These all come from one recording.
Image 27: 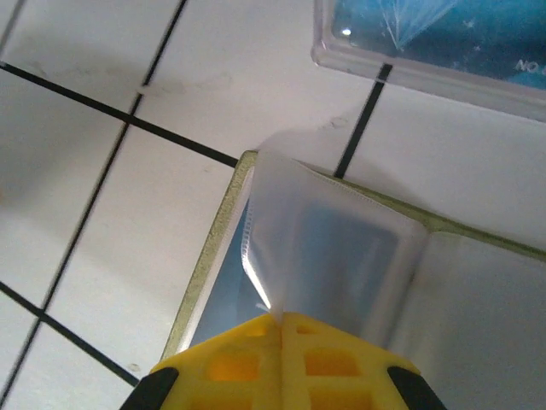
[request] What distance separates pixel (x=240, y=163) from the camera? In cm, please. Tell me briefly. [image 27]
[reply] The z-distance from the camera to pixel (x=240, y=163) is 14 centimeters.
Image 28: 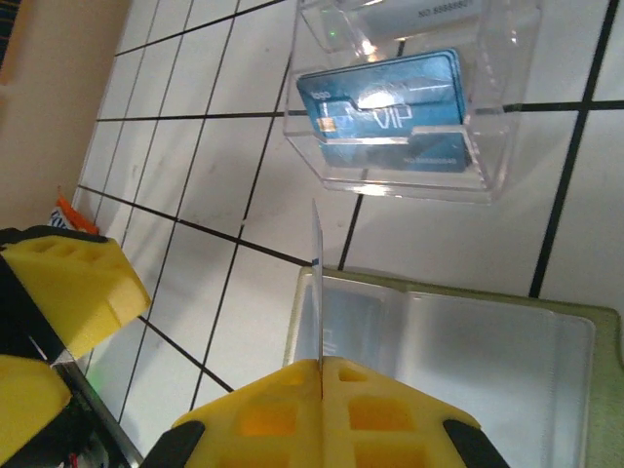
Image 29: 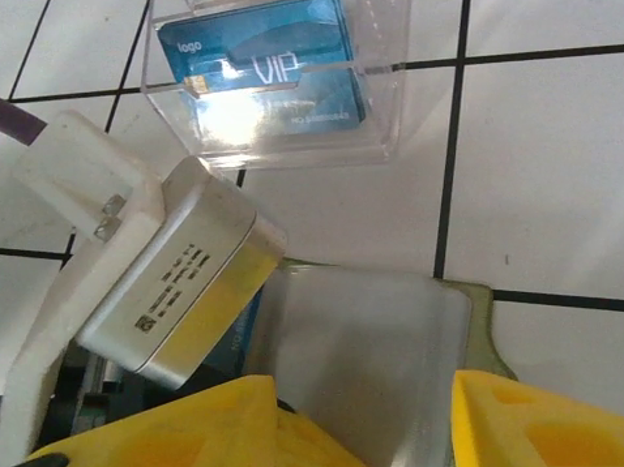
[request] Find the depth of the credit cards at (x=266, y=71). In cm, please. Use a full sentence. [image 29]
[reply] The credit cards at (x=266, y=71) lie at roughly 21 centimeters from the camera.
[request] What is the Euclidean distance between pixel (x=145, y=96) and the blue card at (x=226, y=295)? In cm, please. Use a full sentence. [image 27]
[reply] The vector from pixel (x=145, y=96) to the blue card at (x=226, y=295) has a length of 10 centimeters.
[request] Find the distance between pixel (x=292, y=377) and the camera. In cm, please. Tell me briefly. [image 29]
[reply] Looking through the camera, pixel (x=292, y=377) is about 20 centimeters away.
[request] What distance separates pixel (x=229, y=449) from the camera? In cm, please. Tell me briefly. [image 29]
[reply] From the lens, pixel (x=229, y=449) is about 7 centimeters away.
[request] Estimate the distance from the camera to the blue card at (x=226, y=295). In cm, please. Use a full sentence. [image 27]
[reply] The camera's distance to the blue card at (x=226, y=295) comes out to 13 centimeters.
